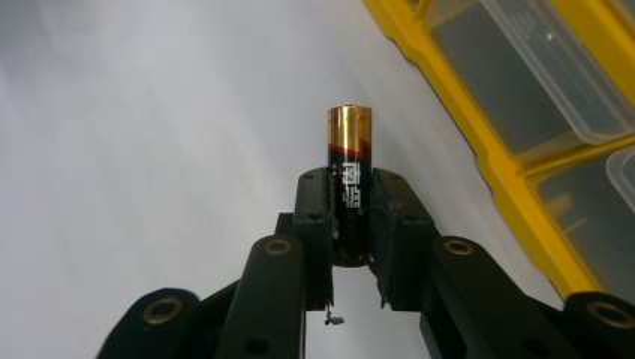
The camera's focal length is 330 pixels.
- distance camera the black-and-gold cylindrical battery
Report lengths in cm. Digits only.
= 8.6
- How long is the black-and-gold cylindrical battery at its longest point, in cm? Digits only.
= 4.5
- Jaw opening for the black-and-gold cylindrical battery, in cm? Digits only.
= 1.1
